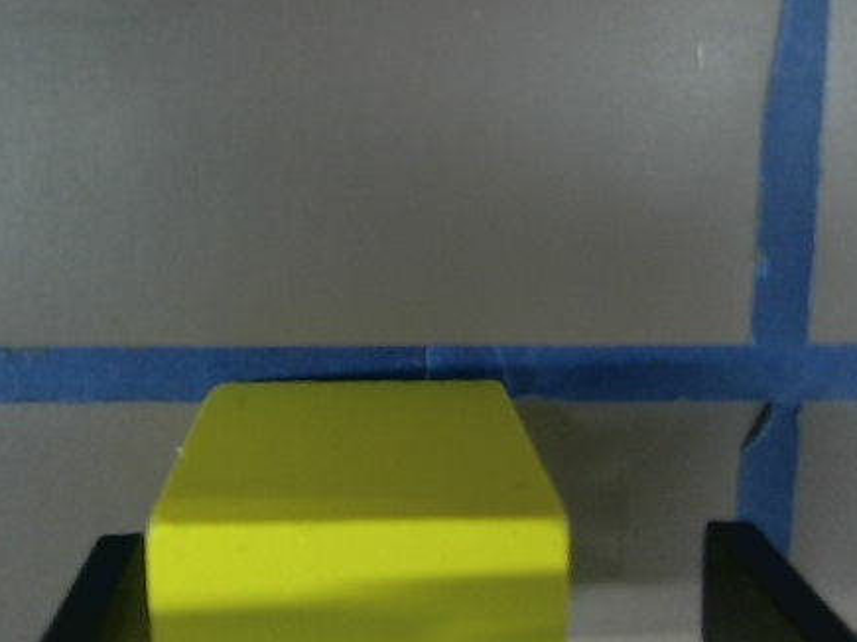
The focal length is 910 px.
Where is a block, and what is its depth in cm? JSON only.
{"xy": [357, 534], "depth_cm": 10.8}
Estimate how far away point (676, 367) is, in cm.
15.7
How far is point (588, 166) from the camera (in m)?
0.152
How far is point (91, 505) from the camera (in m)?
0.160
